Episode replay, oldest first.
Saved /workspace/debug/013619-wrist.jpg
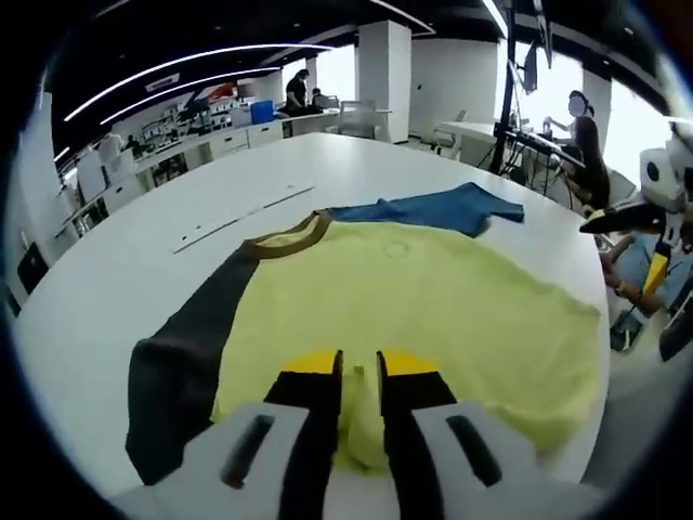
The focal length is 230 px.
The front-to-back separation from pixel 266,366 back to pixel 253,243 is 12 cm.
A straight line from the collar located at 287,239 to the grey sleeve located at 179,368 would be 20 cm long.
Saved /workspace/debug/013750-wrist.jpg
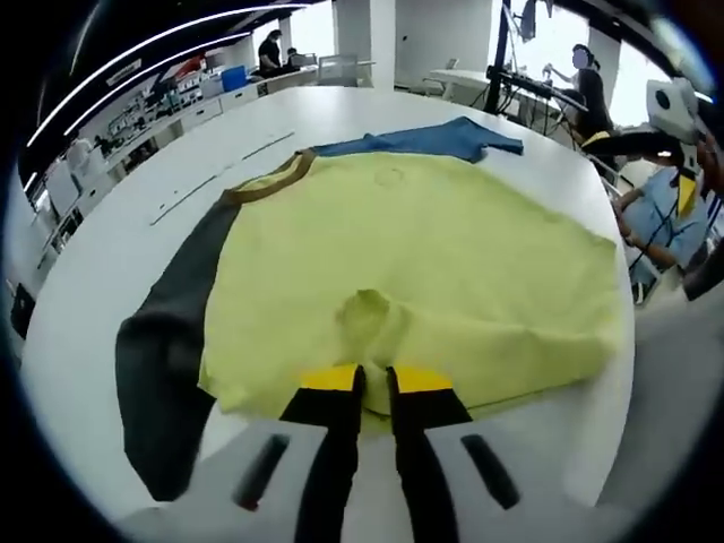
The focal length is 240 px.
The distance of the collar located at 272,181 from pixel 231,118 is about 58 cm.
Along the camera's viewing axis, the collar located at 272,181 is 25 cm out.
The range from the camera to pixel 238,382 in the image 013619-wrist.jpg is 14 cm.
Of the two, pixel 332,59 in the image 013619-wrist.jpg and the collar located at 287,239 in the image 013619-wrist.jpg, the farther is pixel 332,59 in the image 013619-wrist.jpg.
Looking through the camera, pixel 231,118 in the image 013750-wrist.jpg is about 55 cm away.
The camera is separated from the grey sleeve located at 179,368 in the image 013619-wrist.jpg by 13 cm.
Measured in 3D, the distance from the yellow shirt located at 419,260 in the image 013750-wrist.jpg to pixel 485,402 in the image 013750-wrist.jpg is 11 cm.
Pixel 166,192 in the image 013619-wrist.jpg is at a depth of 52 cm.
